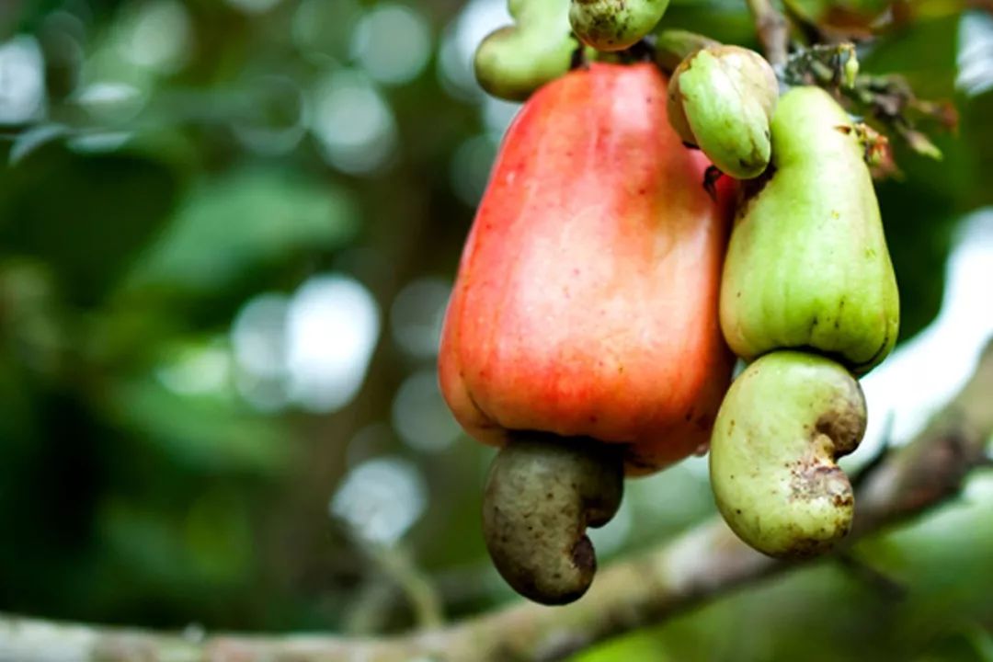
How far into the scene is the red cashew apple at (586, 317), counting from the camera?
[a] 8.3 inches
[b] 15.1 inches
Answer: b
Would the spot at pixel (729, 19) be farther from the viewpoint than the green cashew apple at (811, 246)?
[a] Yes
[b] No
Answer: a
Identify the one closer to the camera: the spot at pixel (868, 291) or the spot at pixel (529, 147).
[a] the spot at pixel (868, 291)
[b] the spot at pixel (529, 147)
Answer: a
Estimate the camera's range to the spot at pixel (653, 324).
[a] 15.1 inches
[b] 43.3 inches
[c] 73.4 inches
[d] 25.6 inches
Answer: a
